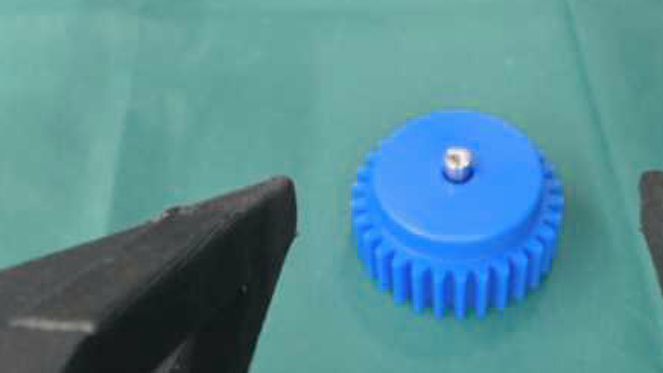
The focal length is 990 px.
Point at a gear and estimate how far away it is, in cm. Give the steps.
Position in the image: (456, 212)
Endpoints: (352, 215), (561, 215)
Apparent size = 561 - 352 = 209 px
Actual size ≈ 8.7 cm
Depth = focal length * actual size / apparent size = 990 * 8.7 / 209 = 41.2 cm
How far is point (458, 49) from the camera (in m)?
0.505
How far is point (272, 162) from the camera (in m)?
0.456
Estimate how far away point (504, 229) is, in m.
0.390
